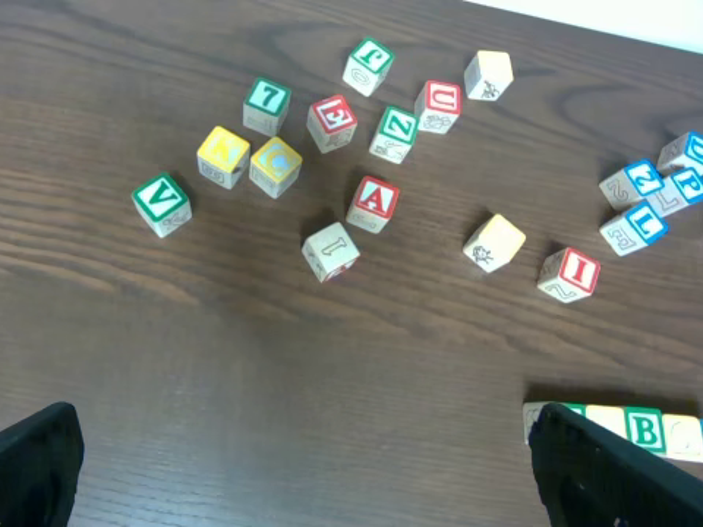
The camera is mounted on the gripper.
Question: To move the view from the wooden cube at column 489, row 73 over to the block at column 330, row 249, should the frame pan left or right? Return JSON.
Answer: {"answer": "left"}

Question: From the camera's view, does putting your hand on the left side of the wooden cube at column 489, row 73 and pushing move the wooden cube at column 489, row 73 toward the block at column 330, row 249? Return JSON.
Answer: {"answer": "no"}

